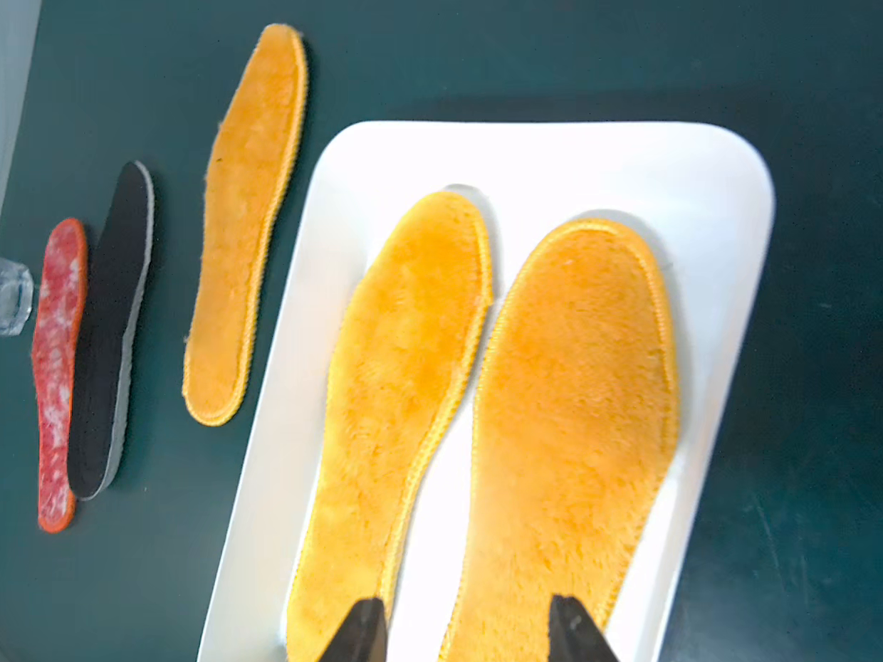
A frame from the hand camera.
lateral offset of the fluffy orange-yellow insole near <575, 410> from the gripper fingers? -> Right by 4.1 centimetres.
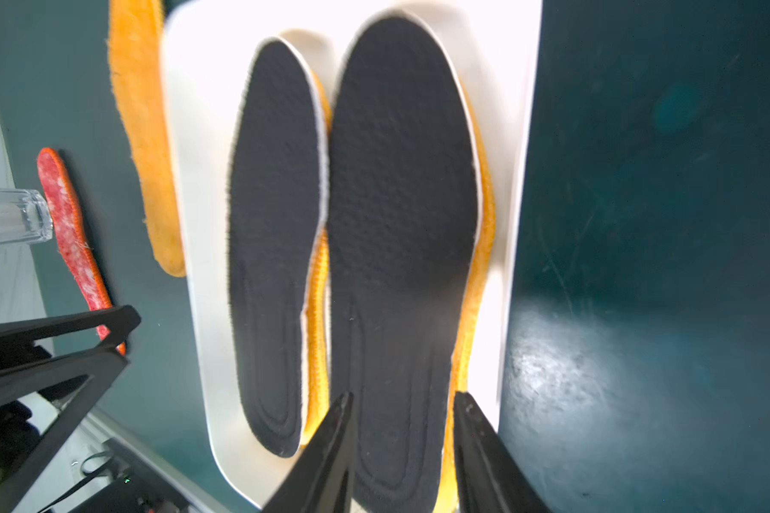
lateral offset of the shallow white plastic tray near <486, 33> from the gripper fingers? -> Right by 3.2 centimetres.
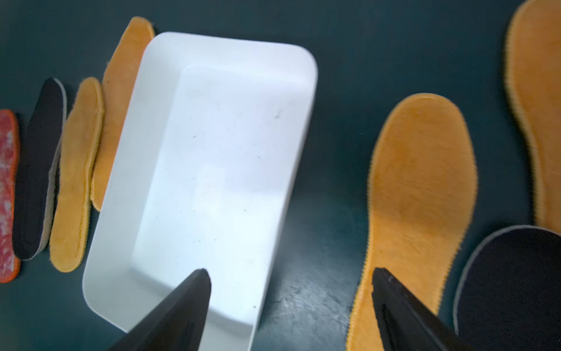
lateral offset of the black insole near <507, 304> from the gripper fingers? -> Right by 16.4 centimetres.
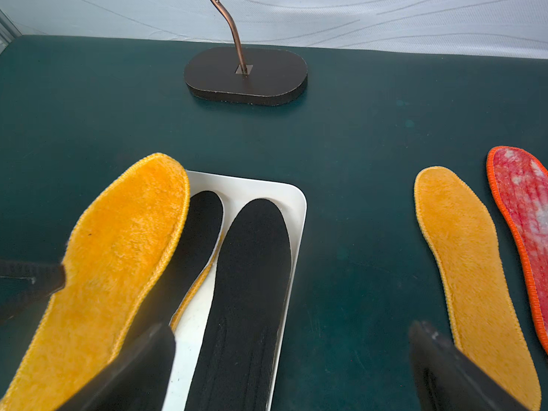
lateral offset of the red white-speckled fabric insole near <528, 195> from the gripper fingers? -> Right by 29.3 centimetres.
